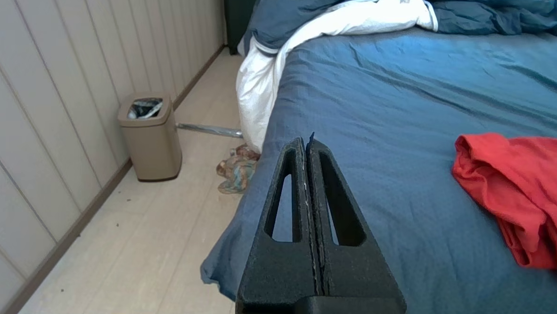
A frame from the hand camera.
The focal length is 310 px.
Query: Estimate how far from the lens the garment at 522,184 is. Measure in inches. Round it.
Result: 15 inches
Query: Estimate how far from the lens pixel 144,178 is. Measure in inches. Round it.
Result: 53 inches
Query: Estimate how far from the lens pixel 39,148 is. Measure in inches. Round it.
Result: 38 inches
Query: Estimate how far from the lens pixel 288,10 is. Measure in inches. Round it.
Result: 37 inches
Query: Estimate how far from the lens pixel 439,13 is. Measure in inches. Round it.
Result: 41 inches
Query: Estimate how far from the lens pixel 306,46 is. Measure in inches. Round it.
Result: 35 inches
